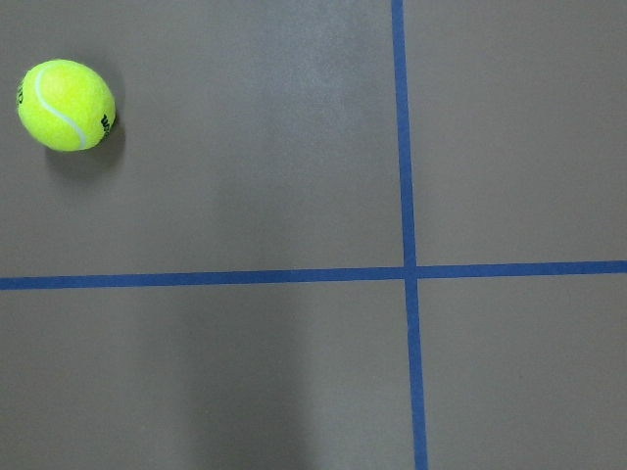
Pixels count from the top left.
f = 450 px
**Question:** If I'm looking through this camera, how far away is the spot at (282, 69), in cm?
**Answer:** 38.7 cm

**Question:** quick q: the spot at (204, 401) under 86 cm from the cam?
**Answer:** yes

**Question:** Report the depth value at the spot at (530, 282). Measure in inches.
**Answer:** 14.3 in

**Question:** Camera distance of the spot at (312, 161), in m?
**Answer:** 0.379 m

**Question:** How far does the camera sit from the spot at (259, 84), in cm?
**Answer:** 38.6 cm

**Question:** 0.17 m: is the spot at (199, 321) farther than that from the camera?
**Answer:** yes

